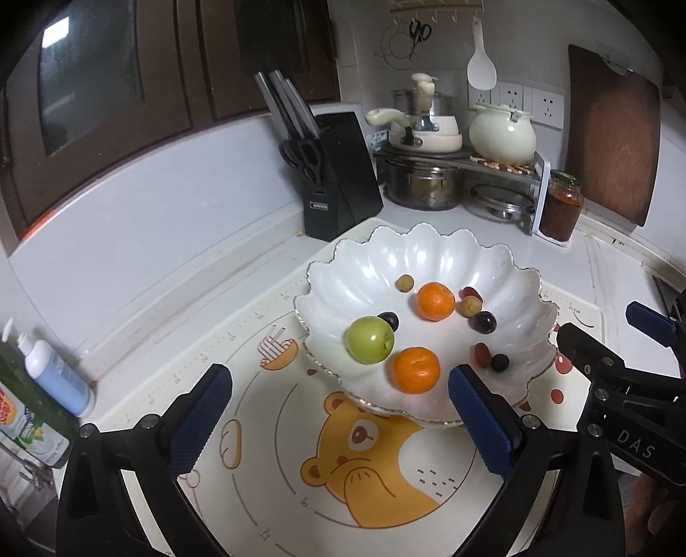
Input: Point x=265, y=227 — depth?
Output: 47.5 cm
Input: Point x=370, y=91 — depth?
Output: 52.8 cm
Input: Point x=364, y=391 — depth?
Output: 22.4 cm
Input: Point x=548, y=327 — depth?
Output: 20.6 cm
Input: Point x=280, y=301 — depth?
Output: 37.8 cm
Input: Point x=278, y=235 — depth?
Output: 49.9 cm
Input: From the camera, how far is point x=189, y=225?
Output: 36.4 cm
